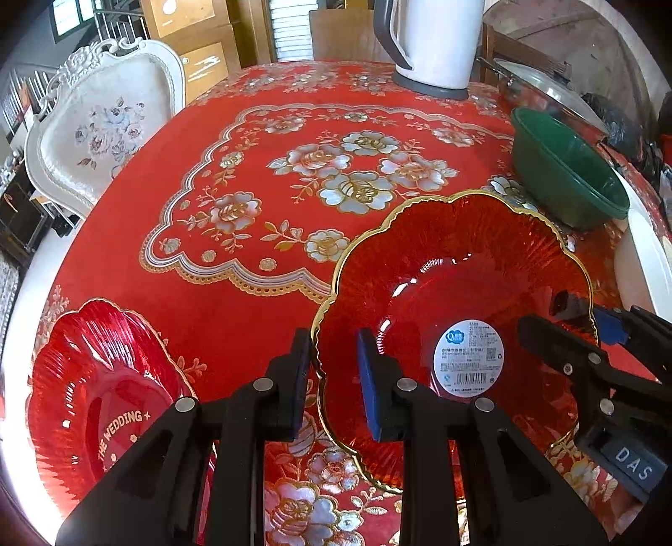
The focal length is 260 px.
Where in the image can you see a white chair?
(101, 126)

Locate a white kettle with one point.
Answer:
(433, 42)

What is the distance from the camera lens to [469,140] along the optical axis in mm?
246

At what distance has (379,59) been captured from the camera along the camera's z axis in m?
0.648

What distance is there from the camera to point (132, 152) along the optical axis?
1.522ft

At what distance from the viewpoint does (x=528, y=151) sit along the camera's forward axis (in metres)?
0.171

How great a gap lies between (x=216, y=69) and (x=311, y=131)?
0.861m

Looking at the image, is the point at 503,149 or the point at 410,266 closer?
the point at 410,266

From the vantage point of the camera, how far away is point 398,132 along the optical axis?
25.1 cm

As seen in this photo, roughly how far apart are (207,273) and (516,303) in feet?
0.672

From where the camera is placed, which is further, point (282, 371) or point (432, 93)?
point (432, 93)

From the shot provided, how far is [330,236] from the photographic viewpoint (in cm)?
18.0

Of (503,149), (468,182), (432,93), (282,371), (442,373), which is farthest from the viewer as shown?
(432,93)

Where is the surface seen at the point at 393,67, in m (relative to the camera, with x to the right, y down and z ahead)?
(0.125, -0.426, 0.396)

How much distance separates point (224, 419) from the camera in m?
0.060

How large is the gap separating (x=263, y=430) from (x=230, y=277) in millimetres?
122

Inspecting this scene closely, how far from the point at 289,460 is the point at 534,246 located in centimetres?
18.0

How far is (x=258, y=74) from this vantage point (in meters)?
0.402

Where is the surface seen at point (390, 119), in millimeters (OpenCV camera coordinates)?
(69, -186, 266)
